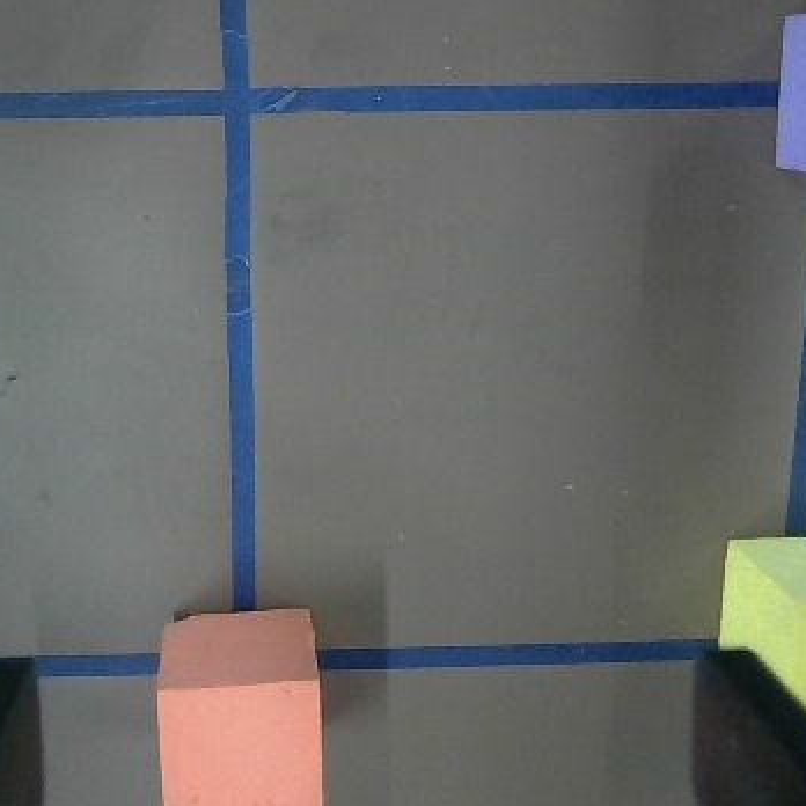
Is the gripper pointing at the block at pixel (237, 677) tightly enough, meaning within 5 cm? nope
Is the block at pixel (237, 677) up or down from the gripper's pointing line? Shift down.
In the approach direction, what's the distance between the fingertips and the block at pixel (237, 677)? Looks like 23.7 cm.
